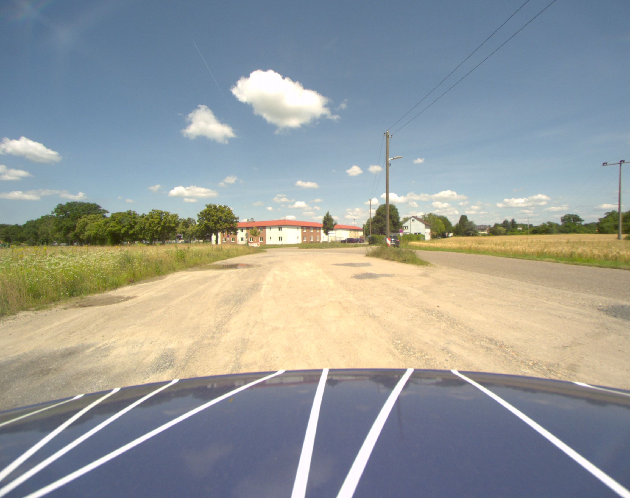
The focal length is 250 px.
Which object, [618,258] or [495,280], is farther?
[618,258]

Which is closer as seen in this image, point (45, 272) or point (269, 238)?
point (45, 272)

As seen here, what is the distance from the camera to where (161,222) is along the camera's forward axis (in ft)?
235

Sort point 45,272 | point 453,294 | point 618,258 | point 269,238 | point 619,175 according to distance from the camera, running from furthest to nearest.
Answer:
point 269,238
point 619,175
point 618,258
point 45,272
point 453,294

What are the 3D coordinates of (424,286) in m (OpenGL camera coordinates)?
(3.46, -1.18, -7.70)

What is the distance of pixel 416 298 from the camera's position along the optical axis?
6.40 m

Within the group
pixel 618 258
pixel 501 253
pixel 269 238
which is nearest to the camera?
pixel 618 258

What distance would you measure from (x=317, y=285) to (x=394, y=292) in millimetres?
2617

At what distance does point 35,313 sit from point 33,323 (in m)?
0.77

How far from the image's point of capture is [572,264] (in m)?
10.4

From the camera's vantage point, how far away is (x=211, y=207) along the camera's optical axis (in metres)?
55.5

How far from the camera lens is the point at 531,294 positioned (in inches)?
245

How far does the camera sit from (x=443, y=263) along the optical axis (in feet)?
41.3

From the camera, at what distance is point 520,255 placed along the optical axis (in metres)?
14.7

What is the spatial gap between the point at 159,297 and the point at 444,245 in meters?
23.7

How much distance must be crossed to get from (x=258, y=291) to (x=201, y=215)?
5225 centimetres

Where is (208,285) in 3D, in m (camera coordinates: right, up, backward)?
(-3.95, -1.35, -9.52)

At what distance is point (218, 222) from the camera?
5377 centimetres

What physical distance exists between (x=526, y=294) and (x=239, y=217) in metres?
56.9

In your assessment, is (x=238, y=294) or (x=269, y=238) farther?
(x=269, y=238)

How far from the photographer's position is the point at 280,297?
23.2 ft

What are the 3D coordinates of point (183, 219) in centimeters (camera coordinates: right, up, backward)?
(-3158, 714, -6167)

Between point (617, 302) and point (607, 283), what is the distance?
92.0 inches
